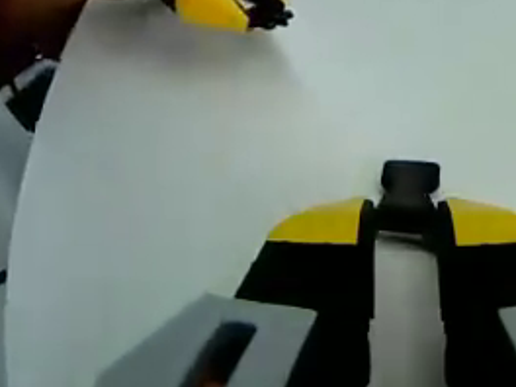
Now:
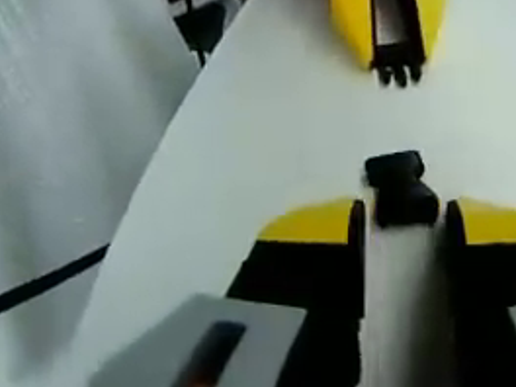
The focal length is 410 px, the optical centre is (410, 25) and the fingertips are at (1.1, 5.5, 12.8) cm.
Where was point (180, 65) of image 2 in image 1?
[19, 143]
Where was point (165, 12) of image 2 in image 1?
out of view
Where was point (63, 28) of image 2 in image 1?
out of view
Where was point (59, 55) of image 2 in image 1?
out of view
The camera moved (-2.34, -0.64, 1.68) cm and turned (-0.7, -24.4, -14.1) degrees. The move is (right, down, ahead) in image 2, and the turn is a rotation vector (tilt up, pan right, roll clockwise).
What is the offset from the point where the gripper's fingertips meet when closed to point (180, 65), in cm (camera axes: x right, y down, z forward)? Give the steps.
Same point in image 1: (19, 143)
Lens distortion: too large to triangulate
Depth ≈ 25.2 cm
Right of the camera ≈ -16.0 cm
Down from the camera ≈ 2.8 cm
From the fingertips = (right, down, depth) - fingertips = (-16.0, 2.8, 25.2) - (1.1, 5.5, 12.8) = (-17.1, -2.7, 12.4) cm
Between the fingers? no
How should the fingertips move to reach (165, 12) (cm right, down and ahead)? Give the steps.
Same point in image 1: out of view, so can't triangulate
Depth ≈ 24.7 cm
Right of the camera ≈ -17.0 cm
Down from the camera ≈ -0.9 cm
From the fingertips = (right, down, depth) - fingertips = (-17.0, -0.9, 24.7) - (1.1, 5.5, 12.8) = (-18.1, -6.4, 11.9) cm
Between the fingers? no
